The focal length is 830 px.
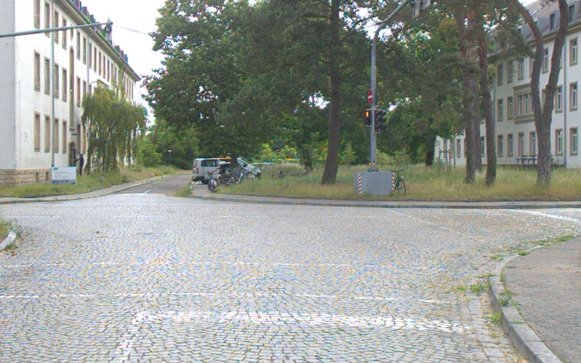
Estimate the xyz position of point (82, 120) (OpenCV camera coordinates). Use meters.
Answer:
(-16.07, -4.49, 63.26)

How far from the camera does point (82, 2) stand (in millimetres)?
68865

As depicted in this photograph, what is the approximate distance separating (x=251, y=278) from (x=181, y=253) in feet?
9.82

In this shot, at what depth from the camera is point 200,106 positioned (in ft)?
171

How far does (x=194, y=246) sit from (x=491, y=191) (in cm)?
2087

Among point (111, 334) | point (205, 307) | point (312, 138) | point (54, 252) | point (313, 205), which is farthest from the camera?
point (312, 138)

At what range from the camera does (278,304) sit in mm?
9012

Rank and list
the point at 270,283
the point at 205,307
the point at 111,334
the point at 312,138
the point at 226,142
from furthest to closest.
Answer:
the point at 312,138
the point at 226,142
the point at 270,283
the point at 205,307
the point at 111,334

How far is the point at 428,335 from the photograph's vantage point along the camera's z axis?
7.70 meters

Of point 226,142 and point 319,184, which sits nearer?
point 319,184

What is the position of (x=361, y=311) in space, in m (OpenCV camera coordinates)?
(0.74, 1.29, 8.76)

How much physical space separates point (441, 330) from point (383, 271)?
3.95 m

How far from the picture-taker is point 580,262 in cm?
1270

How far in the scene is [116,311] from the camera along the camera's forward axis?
845cm

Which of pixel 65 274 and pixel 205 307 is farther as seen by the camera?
pixel 65 274

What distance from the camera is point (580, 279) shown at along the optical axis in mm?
10815

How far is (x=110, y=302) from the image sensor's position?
902 cm

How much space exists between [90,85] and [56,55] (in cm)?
1457

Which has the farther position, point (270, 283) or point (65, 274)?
point (65, 274)

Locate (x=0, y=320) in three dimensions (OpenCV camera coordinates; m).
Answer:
(-2.83, 1.29, 7.98)

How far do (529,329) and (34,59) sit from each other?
146 ft

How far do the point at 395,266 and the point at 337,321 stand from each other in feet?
14.9

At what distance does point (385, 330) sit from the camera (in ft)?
25.8
